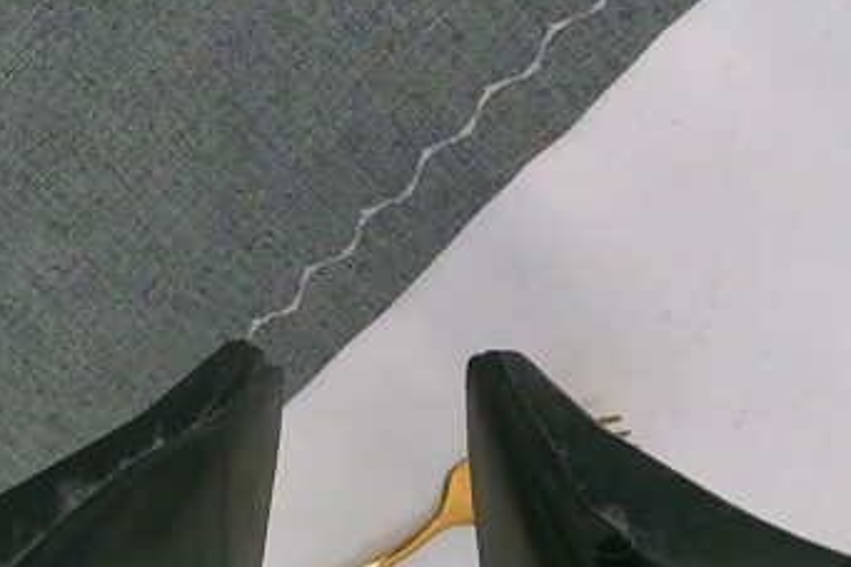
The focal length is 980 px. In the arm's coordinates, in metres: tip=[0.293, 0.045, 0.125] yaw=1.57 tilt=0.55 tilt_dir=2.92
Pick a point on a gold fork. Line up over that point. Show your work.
Gold fork: pixel (455, 510)
Spot straight below the gripper: (318, 174)
Gap right in the image ≈ 0.040 m
Gap up in the image ≈ -0.105 m
Image right, in the arm's axes = (cos(yaw), sin(yaw)) = (cos(1.57), sin(1.57)) = (0.001, 1.000)
Image up, in the arm's axes = (-sin(yaw), cos(yaw)) = (-1.000, 0.001)
Move = gap right · image right + gap up · image up = 0.040 · (0.001, 1.000) + (-0.105) · (-1.000, 0.001) = (0.105, 0.040) m
Target = tip + move = (0.293, 0.045) + (0.105, 0.040) = (0.398, 0.085) m
Length of the move = √(0.105² + 0.040²) = 0.112 m
Lined up before the move (within 0.02 m)? 0.112 ≥ 0.02, so no
